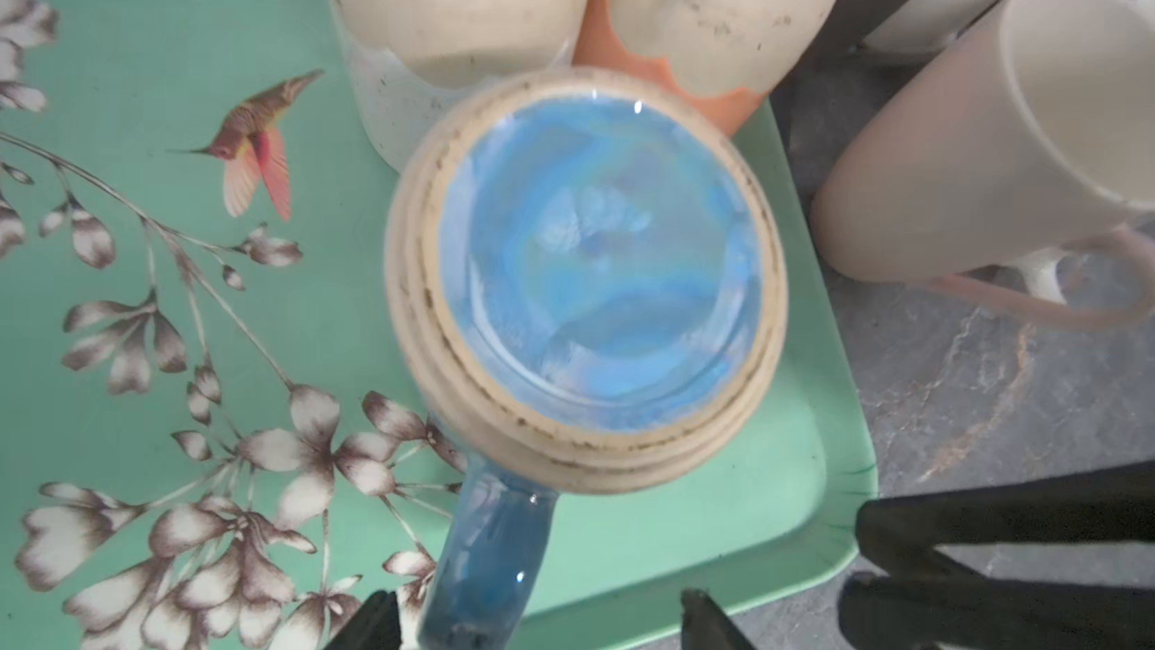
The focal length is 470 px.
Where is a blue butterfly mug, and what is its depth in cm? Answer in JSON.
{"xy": [585, 254], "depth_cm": 9.0}
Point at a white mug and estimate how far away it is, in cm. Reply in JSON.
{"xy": [1050, 160], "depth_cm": 14.1}
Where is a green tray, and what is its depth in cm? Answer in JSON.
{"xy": [190, 3], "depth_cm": 20.6}
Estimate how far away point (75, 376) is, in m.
0.170
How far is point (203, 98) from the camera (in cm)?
19.8
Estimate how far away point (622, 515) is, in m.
0.195
